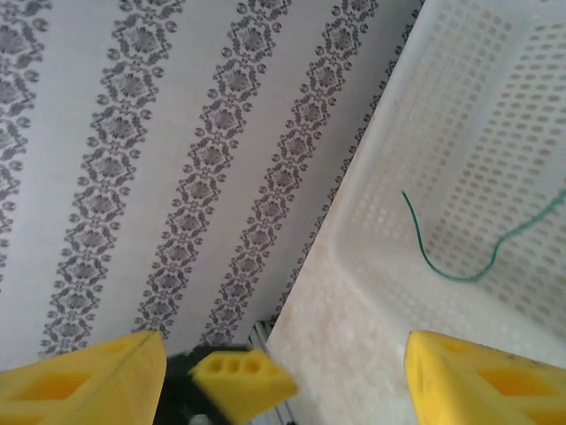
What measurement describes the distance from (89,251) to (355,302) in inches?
16.19

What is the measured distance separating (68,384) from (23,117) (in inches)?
19.20

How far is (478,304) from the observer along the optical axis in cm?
33.0

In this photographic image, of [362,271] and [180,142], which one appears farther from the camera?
[180,142]

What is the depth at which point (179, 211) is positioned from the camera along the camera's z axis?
1.849 feet

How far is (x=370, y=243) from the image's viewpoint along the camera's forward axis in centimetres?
39.6

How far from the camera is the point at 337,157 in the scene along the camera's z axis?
627 mm

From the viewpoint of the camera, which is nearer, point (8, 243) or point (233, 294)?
point (8, 243)

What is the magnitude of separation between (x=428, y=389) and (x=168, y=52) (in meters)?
0.50

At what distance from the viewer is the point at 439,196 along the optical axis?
1.289 feet

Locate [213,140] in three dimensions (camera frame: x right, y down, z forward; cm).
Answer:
(-10.7, -11.7, 53.5)

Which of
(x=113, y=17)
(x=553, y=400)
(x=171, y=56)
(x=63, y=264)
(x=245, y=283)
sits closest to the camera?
(x=553, y=400)

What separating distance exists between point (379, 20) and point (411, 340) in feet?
1.92

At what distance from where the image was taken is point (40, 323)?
560mm

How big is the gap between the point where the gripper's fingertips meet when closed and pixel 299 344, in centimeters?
51.7

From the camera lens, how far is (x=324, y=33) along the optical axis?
1.724ft

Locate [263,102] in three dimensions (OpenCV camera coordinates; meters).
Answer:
(-0.030, -0.176, 0.538)

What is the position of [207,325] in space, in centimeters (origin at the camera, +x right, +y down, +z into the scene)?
(-14.9, 21.4, 68.3)

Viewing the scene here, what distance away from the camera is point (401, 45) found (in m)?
0.58

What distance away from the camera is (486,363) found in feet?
0.23

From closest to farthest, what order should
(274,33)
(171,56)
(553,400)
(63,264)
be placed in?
(553,400)
(171,56)
(274,33)
(63,264)

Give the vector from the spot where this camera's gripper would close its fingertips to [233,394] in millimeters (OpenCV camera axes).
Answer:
(-33, 78, 127)

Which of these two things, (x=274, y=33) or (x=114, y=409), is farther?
(x=274, y=33)

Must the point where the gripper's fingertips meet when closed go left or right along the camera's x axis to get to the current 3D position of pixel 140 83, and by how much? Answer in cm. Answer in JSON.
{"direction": "left", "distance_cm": 19.4}

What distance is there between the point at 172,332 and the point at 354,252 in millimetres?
441

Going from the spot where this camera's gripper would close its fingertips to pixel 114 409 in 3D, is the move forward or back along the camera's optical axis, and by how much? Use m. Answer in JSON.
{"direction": "back", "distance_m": 0.024}

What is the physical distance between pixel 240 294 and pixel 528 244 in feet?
1.63
